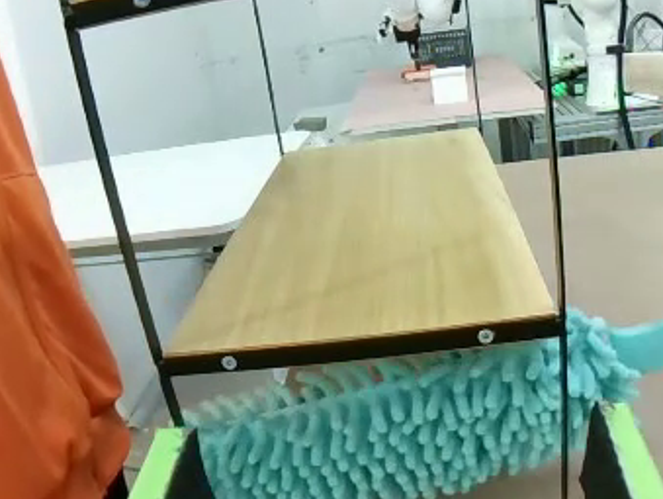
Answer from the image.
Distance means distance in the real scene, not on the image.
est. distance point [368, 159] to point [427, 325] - 12.6 inches.
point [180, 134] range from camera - 123.5 inches.
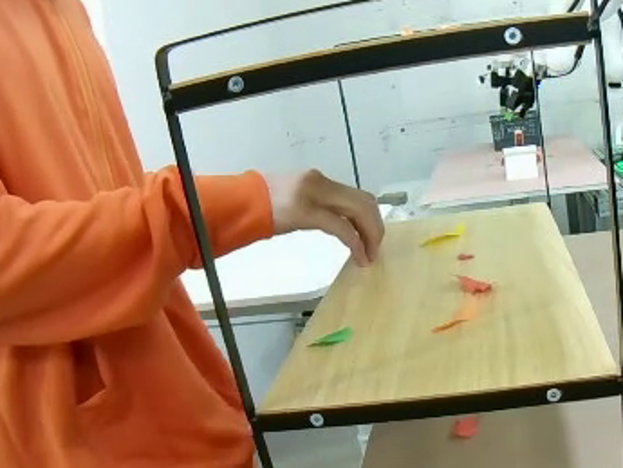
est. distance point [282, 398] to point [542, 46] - 9.0 inches.
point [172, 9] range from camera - 92.3 inches.
